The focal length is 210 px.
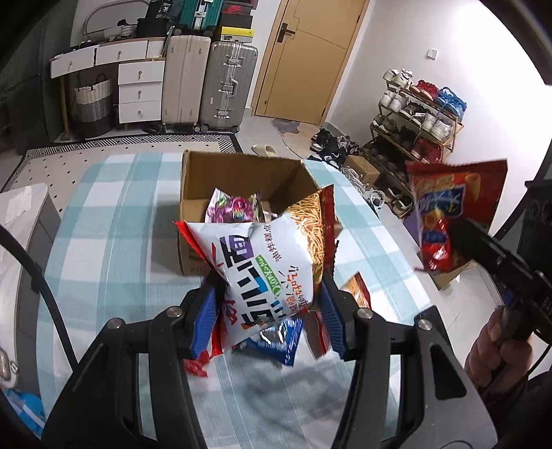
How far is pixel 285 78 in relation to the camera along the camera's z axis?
190.0 centimetres

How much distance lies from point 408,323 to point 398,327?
0.35m

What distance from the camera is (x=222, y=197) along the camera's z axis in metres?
0.37

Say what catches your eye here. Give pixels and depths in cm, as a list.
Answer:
- desk (114, 242): 27.6 cm
- white noodle bag (266, 263): 10.3 cm
- cardboard box (193, 214): 35.6 cm

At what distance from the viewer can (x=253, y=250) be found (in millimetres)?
103

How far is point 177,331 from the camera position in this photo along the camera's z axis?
67 millimetres

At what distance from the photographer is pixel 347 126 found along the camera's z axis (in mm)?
2187

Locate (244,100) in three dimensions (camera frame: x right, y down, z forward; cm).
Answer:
(-19.9, -90.8, 147.7)

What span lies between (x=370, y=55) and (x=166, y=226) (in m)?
2.56

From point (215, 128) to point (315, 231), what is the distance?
1692 millimetres

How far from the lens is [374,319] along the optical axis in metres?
0.07

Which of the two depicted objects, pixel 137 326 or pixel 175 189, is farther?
pixel 175 189

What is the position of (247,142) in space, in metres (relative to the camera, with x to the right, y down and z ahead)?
(-0.175, -0.584, 1.591)

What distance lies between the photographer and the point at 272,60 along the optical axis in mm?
1705

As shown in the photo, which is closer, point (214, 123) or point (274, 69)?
point (214, 123)

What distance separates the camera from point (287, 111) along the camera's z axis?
2.22 metres

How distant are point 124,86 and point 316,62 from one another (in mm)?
1898
